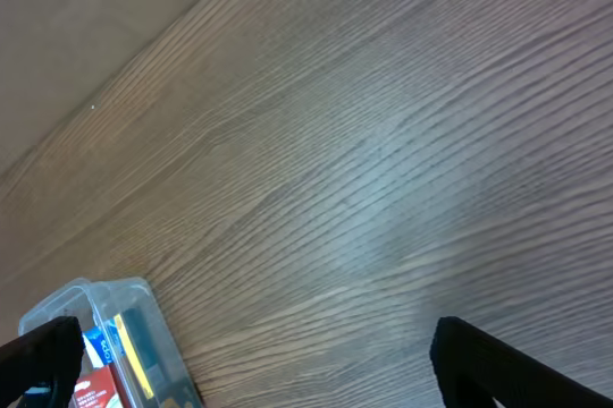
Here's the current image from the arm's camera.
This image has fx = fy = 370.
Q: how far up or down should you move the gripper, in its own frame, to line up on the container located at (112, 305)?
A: 0.210 metres down.
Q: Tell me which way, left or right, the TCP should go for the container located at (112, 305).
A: Left.
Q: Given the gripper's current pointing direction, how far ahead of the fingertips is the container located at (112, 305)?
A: ~0.259 metres.
